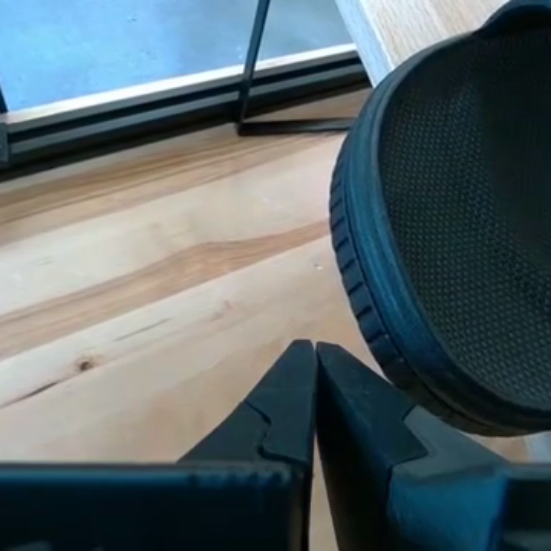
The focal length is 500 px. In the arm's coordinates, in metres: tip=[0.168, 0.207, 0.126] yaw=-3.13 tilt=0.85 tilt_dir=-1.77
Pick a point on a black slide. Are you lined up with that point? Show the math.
Black slide: pixel (550, 216)
Where the gripper would land if lowered straight down: (323, 366)
Offset right in the picture: about 0.044 m
Offset up in the picture: about 0.028 m
Picture right, in the arm's axes = (cos(yaw), sin(yaw)) = (cos(-3.13), sin(-3.13)) = (-1.000, -0.012)
Picture up, in the arm's axes = (-sin(yaw), cos(yaw)) = (0.012, -1.000)
Move = offset right * picture right + offset up * picture up = 0.044 * (-1.000, -0.012) + 0.028 * (0.012, -1.000) = (-0.044, -0.029) m
New position = tip + move = (0.168, 0.207) + (-0.044, -0.029) = (0.124, 0.178) m
Length of the move = sqrt((-0.044)^2 + (-0.029)^2) = 0.053 m
Lined up (within 0.02 m)? 0.053 >= 0.02, so no
